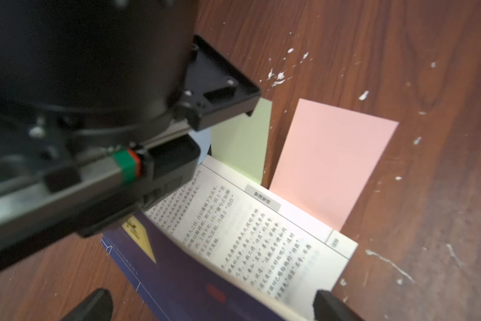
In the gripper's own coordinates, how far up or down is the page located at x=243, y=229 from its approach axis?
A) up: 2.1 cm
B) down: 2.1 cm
B

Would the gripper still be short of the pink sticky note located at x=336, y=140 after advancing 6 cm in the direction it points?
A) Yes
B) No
A

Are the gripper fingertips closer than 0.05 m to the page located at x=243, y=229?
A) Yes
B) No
B

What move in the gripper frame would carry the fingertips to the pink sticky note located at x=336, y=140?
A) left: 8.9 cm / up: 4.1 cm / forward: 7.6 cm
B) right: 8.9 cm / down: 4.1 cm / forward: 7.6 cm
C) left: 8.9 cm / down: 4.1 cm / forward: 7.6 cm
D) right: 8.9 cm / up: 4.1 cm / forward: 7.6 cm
D

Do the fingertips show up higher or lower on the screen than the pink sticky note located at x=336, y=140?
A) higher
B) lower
B

